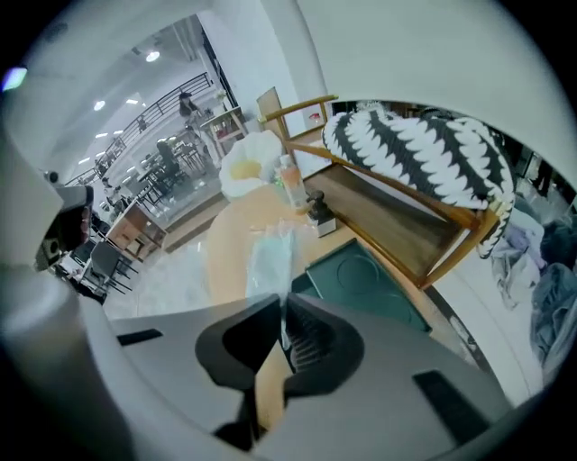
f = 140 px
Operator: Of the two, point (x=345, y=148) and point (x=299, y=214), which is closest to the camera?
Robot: point (x=345, y=148)
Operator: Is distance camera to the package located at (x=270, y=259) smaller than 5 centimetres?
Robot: No.
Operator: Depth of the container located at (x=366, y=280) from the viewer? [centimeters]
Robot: 24.1
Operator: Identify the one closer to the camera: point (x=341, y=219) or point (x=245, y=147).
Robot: point (x=341, y=219)
